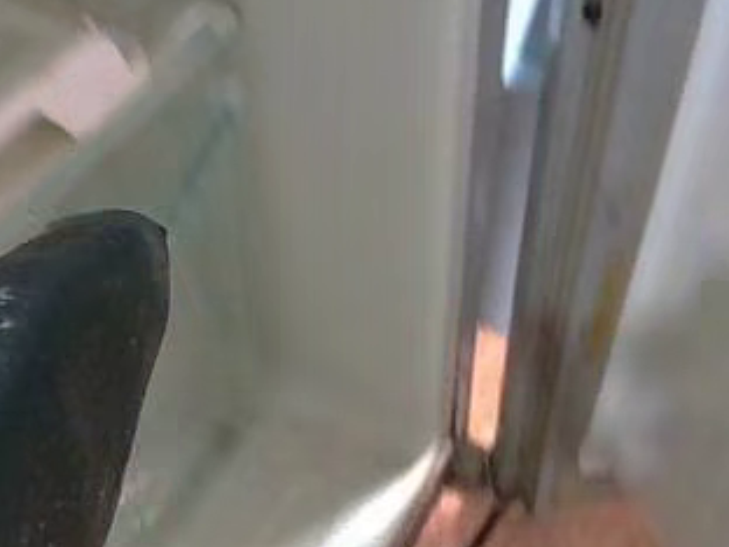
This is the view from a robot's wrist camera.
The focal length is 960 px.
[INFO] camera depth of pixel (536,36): 10.2 inches.
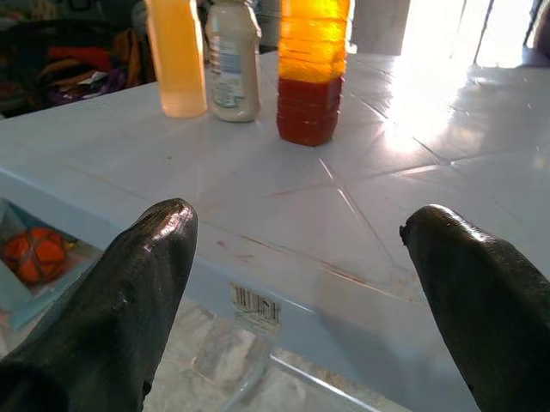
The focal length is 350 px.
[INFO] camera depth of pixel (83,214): 9.7 inches.
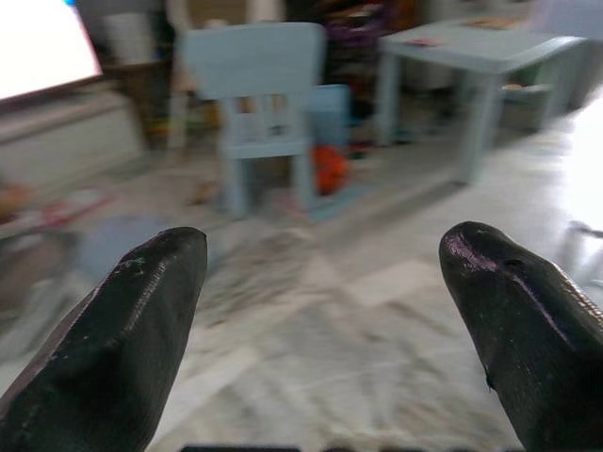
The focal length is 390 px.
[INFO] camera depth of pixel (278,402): 34.0 inches.
